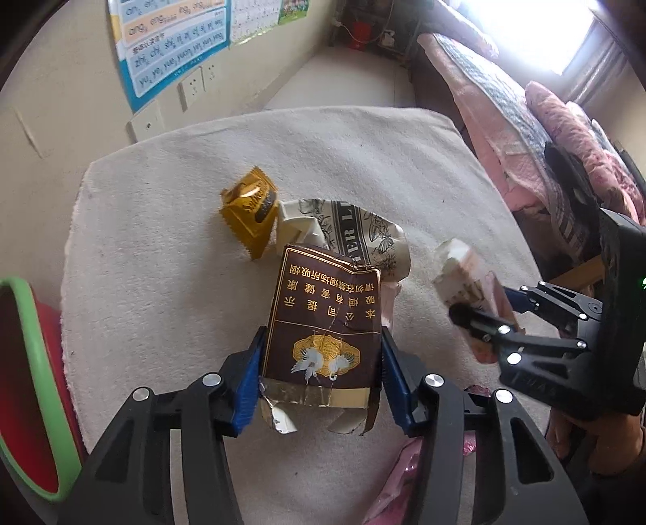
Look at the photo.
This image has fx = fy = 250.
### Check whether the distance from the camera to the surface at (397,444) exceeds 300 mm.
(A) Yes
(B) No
B

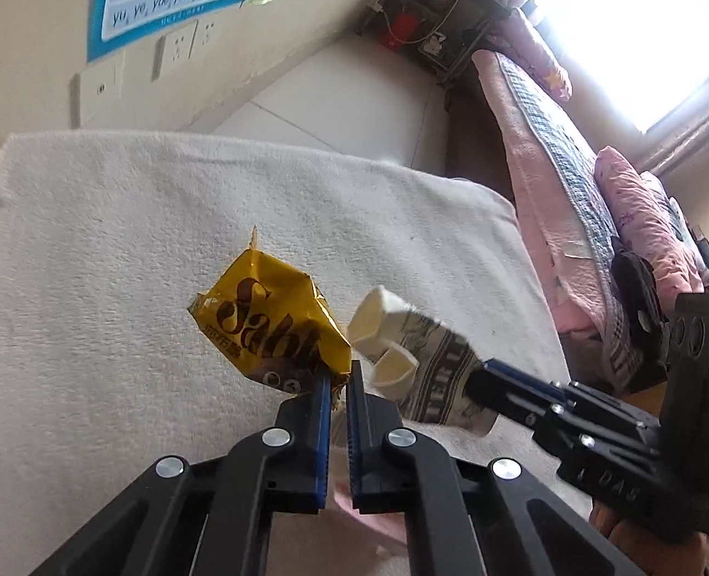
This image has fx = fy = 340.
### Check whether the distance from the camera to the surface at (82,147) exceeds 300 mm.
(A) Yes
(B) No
B

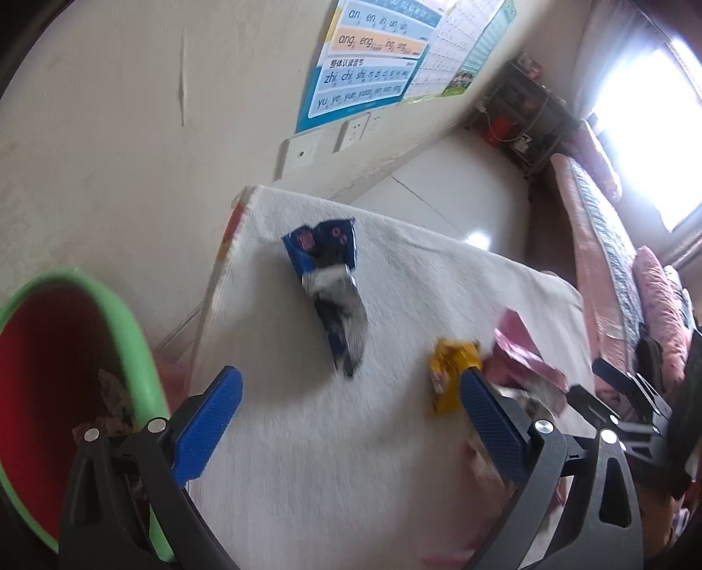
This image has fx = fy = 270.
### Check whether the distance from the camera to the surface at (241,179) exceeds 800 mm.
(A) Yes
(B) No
B

